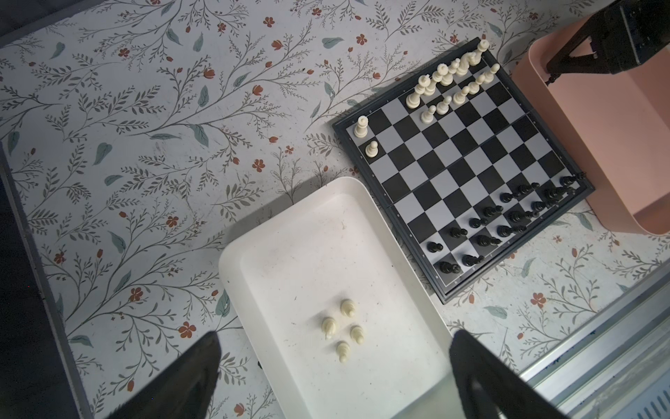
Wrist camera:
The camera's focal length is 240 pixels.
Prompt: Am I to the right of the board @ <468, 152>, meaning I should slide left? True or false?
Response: false

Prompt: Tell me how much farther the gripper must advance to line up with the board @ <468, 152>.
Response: That'd be 24.2 centimetres.

